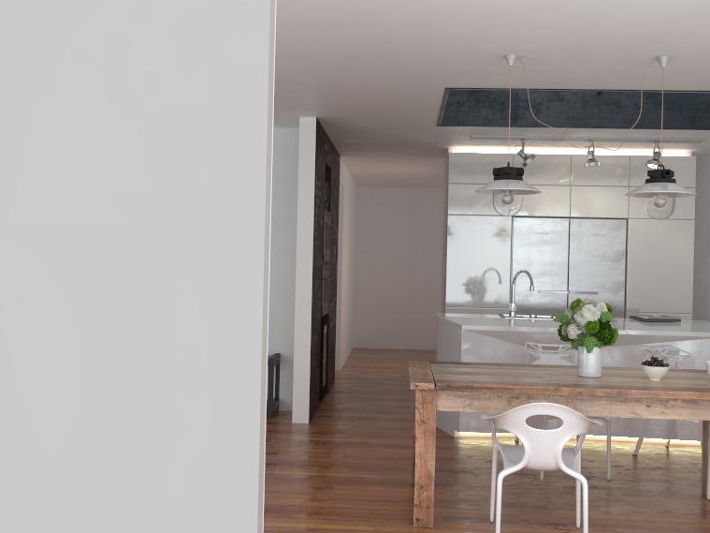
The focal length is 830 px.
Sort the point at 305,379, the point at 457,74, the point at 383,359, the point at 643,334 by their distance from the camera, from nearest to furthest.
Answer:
1. the point at 457,74
2. the point at 643,334
3. the point at 305,379
4. the point at 383,359

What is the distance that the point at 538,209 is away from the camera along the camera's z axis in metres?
8.18

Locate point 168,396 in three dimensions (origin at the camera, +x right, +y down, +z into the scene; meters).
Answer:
(-0.53, 0.37, 2.36)

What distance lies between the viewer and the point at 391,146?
8389 mm

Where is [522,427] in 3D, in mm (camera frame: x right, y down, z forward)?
(781, 751, 3879)

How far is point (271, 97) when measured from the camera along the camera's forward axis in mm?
2408

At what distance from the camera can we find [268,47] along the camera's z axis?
2343 millimetres

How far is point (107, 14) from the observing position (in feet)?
7.77

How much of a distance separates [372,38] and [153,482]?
9.09 ft

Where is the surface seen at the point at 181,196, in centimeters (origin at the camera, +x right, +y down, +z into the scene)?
(-50, -20, 236)

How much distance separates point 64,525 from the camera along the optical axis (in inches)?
93.8

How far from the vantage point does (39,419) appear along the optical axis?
2.39 m

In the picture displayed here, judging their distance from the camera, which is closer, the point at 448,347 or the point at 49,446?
the point at 49,446

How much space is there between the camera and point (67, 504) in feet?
7.81

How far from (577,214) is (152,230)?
6441 millimetres

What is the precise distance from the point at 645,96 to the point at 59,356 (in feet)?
19.2

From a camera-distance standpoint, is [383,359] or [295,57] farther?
[383,359]

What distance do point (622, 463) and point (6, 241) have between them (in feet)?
15.1

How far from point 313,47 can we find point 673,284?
5.07 meters

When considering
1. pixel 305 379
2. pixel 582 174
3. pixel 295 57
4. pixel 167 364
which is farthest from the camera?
pixel 582 174

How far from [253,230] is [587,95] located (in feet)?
17.3

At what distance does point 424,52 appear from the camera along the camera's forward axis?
4.62m

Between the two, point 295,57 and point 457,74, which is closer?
point 295,57
